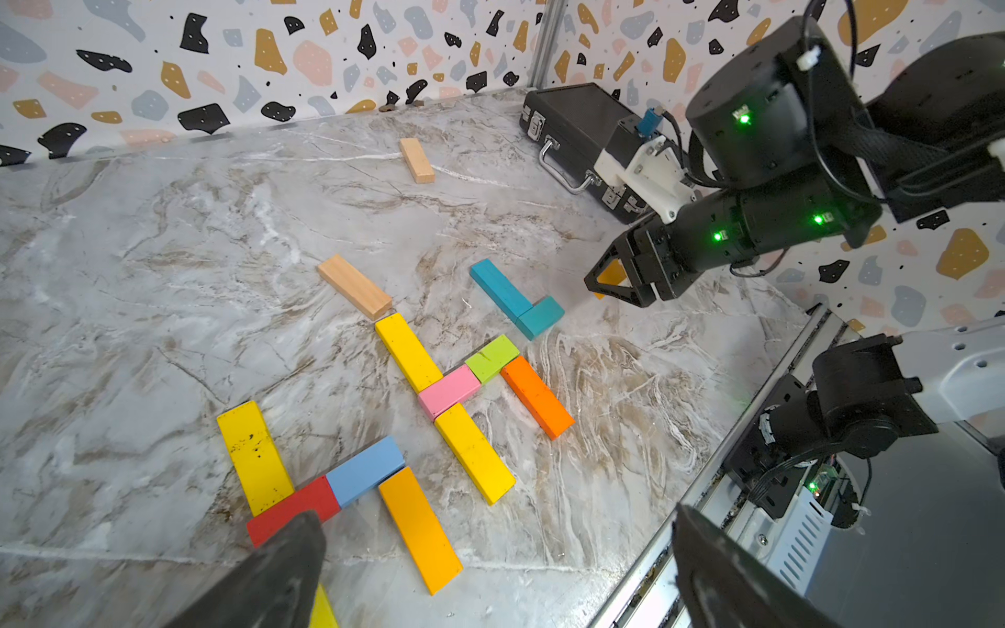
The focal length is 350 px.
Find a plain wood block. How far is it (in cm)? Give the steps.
Pixel: (347, 280)
Edge pixels: (325, 261), (386, 312)
Size in pixels = sqrt((386 - 325)**2 + (312 - 261)**2) = 80 px
True size ~ 9.2 cm
Distance from the camera = focal length * true size / size in pixels = 350 * 9.2 / 80 = 40.2 cm
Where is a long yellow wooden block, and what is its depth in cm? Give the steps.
Pixel: (416, 365)
Edge pixels: (386, 317), (429, 384)
Size in pixels = sqrt((429 - 386)**2 + (384 - 317)**2) = 80 px
True size ~ 8.7 cm
Distance from the camera = focal length * true size / size in pixels = 350 * 8.7 / 80 = 38.1 cm
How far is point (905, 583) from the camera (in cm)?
37.6
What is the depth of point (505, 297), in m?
0.44
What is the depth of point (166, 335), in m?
0.34
